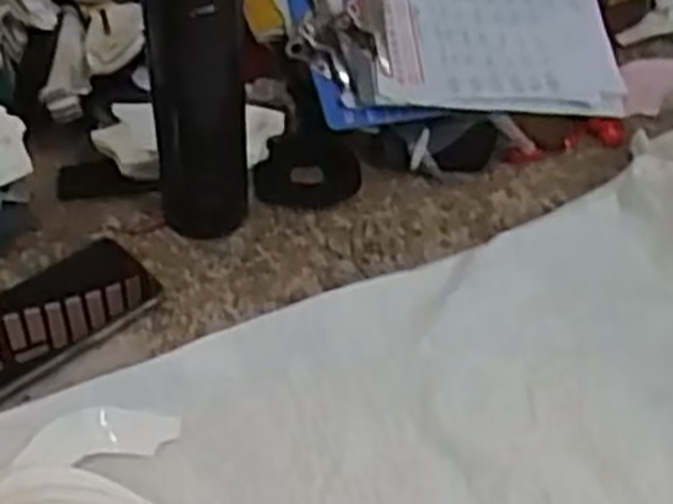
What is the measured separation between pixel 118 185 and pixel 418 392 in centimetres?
29.0

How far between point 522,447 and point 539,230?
187mm

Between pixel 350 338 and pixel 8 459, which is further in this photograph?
pixel 350 338

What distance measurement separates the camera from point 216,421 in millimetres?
597

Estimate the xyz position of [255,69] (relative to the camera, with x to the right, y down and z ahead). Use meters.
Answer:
(-0.066, -0.148, 0.784)

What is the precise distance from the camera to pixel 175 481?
56.8cm

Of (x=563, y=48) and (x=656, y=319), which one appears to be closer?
(x=656, y=319)

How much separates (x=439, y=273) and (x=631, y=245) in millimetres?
142

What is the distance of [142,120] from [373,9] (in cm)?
20.4

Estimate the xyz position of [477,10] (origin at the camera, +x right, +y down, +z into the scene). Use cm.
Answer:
(11.6, -20.0, 81.3)

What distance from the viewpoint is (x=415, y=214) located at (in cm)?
74.3

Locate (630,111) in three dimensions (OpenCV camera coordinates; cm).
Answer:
(24.8, -11.9, 83.7)

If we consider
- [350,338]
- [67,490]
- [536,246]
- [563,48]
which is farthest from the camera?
[563,48]

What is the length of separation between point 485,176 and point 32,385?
377 mm

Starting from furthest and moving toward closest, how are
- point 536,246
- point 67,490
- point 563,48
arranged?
point 563,48 > point 536,246 > point 67,490

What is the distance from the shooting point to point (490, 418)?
0.611m

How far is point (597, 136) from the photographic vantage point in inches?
31.80

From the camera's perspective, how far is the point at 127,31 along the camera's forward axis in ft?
2.737

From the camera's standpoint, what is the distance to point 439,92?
77.3 cm

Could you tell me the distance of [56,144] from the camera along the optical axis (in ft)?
2.492

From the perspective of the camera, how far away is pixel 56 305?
668 millimetres

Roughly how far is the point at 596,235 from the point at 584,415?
15.6 centimetres

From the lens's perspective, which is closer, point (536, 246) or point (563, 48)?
point (536, 246)
